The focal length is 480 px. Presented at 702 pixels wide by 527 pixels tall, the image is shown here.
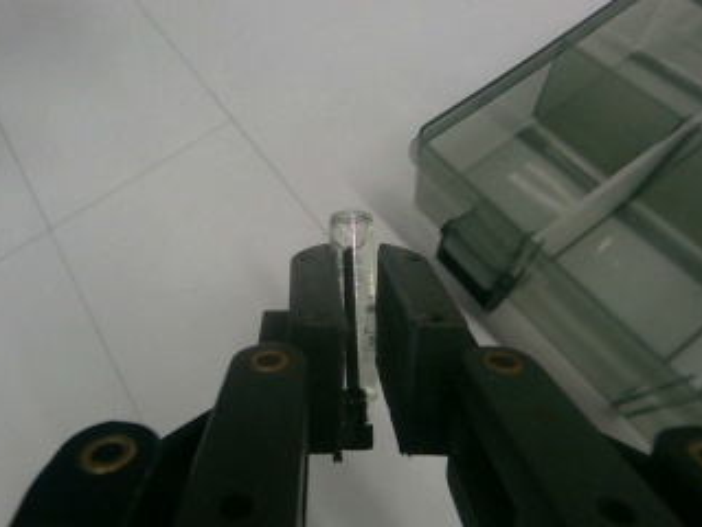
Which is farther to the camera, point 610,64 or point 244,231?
point 610,64

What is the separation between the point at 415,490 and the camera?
14.7 cm

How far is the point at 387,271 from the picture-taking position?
0.091m

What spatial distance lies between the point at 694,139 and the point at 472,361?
125 millimetres

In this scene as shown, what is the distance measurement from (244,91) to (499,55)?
0.117 metres

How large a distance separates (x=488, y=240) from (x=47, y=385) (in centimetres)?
16.0

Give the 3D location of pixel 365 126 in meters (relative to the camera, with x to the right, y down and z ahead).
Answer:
(0.006, -0.059, 0.207)

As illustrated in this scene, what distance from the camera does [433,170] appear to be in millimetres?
151

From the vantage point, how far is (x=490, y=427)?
63 millimetres

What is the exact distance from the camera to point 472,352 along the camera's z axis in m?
0.075

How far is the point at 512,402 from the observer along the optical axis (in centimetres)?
6.4

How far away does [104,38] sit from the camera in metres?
0.241

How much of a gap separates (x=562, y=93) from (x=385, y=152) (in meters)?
0.068

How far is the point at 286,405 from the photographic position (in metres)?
0.062

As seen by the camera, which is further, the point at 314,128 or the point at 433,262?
the point at 314,128

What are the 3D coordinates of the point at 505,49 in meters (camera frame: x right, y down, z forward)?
(0.069, -0.097, 0.221)
